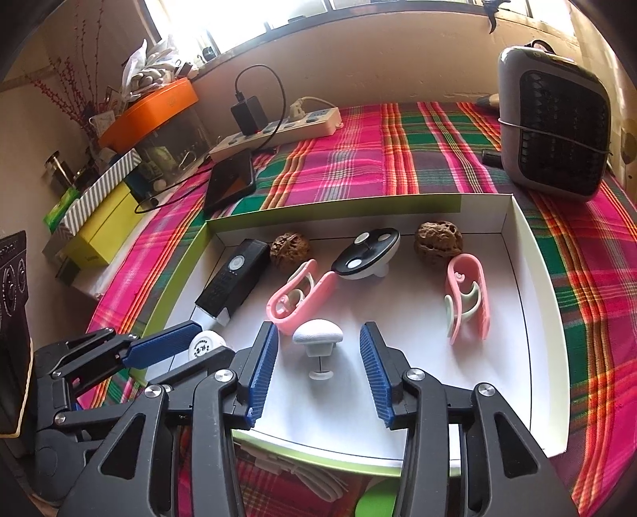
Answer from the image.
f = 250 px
Compute the depth of the orange box @ <153, 109> in camera coordinates. Report lengths in millimeters. Answer in JSON.
=> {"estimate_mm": 338}
For this image, determine the depth of the spot at pixel <426, 170>. Report lengths in millimeters. Answer in JSON.
=> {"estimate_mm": 213}
camera to the white mushroom-shaped knob @ <318, 338> distance pls
Report lengths in millimeters. Answer in JSON.
=> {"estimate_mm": 117}
Is the spot at pixel <468, 321> or the spot at pixel <136, 254> the nearer one? Answer in JSON.
=> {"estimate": "spot at pixel <468, 321>"}
Next: the spot at pixel <290, 247> or the spot at pixel <321, 195>, which is closer to the camera? Answer in JSON.
=> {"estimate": "spot at pixel <290, 247>"}
closer one? the spot at pixel <512, 260> / the spot at pixel <440, 92>
Answer in JSON.
=> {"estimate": "spot at pixel <512, 260>"}
how far away is the orange box @ <153, 109> from the white mushroom-shaped knob @ <318, 338>
Report lengths in millimeters. Answer in JSON.
=> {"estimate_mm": 538}
If you stretched a string from the spot at pixel <468, 321> straight to the spot at pixel <321, 195>, how long would it be (millimeters)? Answer in JSON.
=> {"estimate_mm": 173}
